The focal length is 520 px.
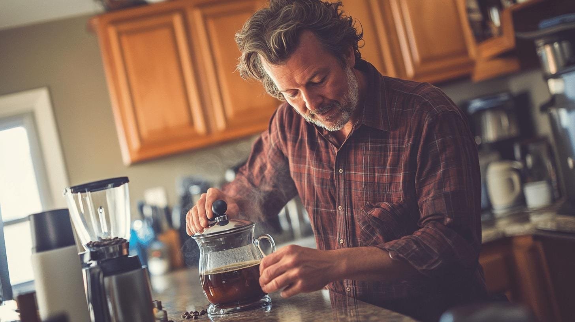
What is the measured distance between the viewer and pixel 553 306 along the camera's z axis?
218 cm

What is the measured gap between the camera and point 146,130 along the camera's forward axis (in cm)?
299

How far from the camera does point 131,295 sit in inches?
41.5

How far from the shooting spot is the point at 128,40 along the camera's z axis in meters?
3.00

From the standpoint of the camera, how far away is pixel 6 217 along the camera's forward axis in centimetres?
328

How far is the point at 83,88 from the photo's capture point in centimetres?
331

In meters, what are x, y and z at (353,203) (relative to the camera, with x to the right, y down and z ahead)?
(0.18, 0.12, 1.42)

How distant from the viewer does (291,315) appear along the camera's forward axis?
1125 mm

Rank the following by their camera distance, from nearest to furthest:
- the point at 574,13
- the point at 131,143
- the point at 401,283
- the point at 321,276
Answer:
the point at 321,276, the point at 401,283, the point at 574,13, the point at 131,143

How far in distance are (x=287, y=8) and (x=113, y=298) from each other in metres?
0.81

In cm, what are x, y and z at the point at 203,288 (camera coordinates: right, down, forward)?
(-20, 30, 124)

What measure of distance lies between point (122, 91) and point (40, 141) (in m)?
0.73

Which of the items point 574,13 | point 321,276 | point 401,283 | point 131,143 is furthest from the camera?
point 131,143

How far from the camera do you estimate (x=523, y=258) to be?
2.25 m

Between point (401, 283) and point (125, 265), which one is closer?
point (125, 265)

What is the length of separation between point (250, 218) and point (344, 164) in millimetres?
329

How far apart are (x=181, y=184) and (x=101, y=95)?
760 millimetres

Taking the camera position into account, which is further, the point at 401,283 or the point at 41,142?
the point at 41,142

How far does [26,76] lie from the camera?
3270mm

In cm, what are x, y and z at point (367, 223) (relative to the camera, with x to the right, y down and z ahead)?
(21, 16, 136)

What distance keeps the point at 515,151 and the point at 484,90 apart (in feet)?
2.51

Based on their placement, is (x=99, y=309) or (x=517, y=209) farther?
(x=517, y=209)

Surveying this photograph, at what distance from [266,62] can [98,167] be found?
2251 mm
